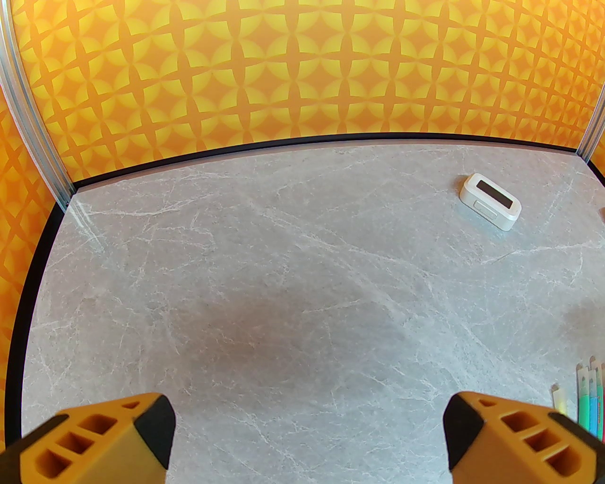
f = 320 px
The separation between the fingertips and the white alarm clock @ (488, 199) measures 38.6 centimetres.
